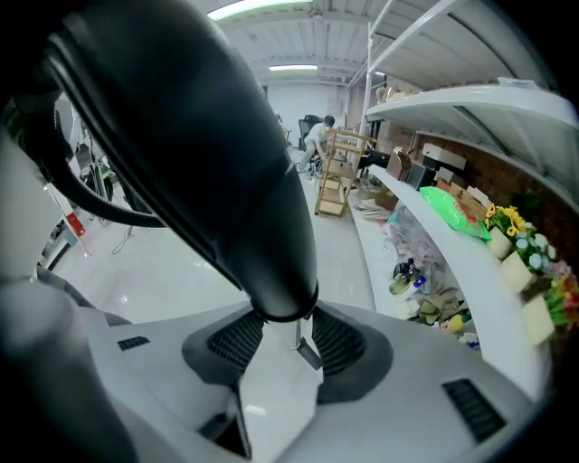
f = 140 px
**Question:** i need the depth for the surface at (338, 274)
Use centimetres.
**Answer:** The camera is 86 cm from the surface at (338, 274).

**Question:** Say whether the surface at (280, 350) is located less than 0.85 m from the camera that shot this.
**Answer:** yep

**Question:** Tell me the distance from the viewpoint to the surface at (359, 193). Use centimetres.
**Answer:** 125 cm from the camera.

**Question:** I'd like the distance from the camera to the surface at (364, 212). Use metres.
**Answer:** Somewhere near 1.05 m.

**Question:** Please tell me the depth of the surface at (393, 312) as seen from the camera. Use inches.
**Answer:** Looks like 19 in.

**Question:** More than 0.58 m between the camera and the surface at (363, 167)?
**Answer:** yep

